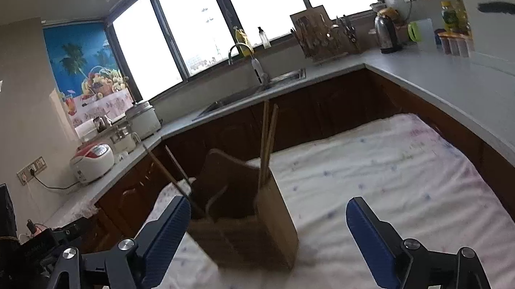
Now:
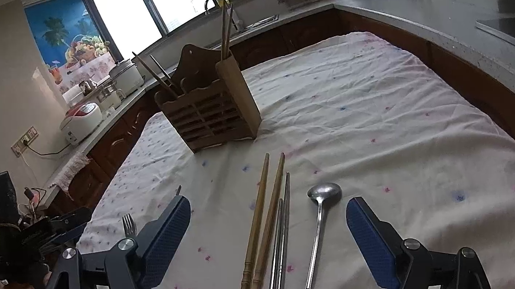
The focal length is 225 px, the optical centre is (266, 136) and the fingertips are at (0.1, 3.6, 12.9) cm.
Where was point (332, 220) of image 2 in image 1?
out of view
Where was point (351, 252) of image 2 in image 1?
out of view
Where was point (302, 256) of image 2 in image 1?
out of view
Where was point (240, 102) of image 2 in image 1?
[277, 234]
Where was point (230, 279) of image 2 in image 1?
out of view
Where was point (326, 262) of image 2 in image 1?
out of view
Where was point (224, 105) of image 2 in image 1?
[259, 239]
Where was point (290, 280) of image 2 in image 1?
out of view
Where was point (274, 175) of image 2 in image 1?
out of view
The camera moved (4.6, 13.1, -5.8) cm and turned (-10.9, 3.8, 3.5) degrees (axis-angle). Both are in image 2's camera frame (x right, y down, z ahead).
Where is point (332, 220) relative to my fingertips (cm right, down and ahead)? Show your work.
In image 1: out of view, so can't triangulate
Estimated depth ≈ 19.5 cm
Right of the camera ≈ 6.3 cm
Down from the camera ≈ 7.9 cm
Offset = (right, down, depth) − fingertips = (6.3, 7.9, 19.5) − (0.1, 3.6, 12.9) = (6.2, 4.3, 6.6) cm
Would closing now pinch that exact spot? no
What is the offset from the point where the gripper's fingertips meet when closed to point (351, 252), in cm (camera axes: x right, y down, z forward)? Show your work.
In image 1: out of view, so can't triangulate
Estimated depth ≈ 16.1 cm
Right of the camera ≈ 7.1 cm
Down from the camera ≈ 9.7 cm
Offset = (right, down, depth) − fingertips = (7.1, 9.7, 16.1) − (0.1, 3.6, 12.9) = (7.0, 6.1, 3.2) cm
Would closing now pinch that exact spot? no
